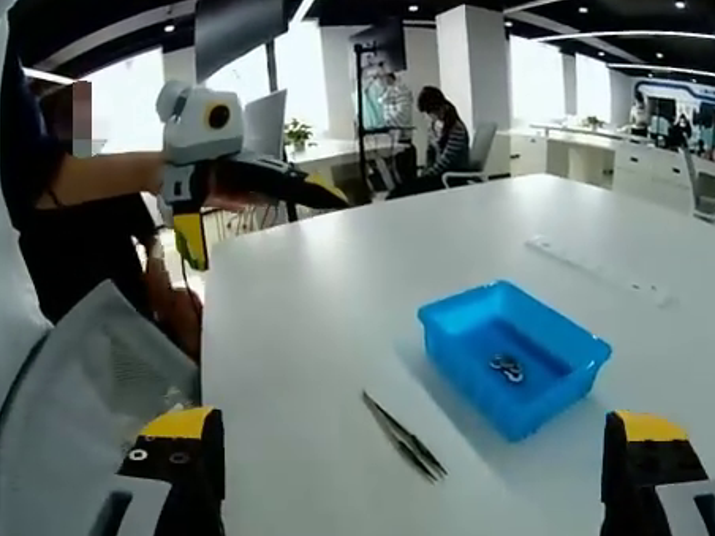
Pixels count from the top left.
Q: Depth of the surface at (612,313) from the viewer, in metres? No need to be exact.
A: 0.34 metres
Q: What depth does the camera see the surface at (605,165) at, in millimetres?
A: 2415 millimetres
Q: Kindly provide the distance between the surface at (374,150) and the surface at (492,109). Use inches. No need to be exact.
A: 96 inches
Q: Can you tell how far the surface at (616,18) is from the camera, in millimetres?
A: 2619 millimetres
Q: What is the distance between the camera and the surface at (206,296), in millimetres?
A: 558 millimetres
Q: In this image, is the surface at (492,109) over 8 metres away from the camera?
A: nope
